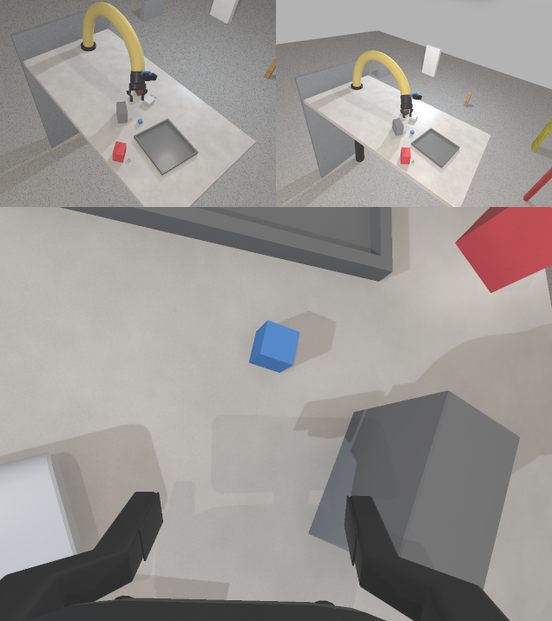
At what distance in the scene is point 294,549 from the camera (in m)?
0.197

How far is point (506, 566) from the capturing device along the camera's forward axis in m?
0.248

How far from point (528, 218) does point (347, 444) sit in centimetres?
17.0

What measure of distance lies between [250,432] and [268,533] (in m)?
0.051

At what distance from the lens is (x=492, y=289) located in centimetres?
27.1

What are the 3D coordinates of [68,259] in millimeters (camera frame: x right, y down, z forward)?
(-92, -69, 174)

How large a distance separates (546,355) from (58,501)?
0.324 meters

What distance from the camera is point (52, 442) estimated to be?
6.43 inches

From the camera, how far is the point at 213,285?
198 mm

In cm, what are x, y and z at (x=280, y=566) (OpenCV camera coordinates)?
(0.2, 7.6, 19.3)

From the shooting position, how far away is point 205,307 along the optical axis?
0.195 metres

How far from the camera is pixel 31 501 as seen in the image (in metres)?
0.140

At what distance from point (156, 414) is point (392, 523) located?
4.41 inches

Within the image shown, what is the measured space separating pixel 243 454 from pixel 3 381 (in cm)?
10.6

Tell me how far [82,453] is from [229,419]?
0.218 ft

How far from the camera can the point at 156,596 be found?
0.171m

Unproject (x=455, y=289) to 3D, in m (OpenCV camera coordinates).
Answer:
(0.120, -0.084, 0.261)

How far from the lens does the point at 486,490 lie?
156 millimetres
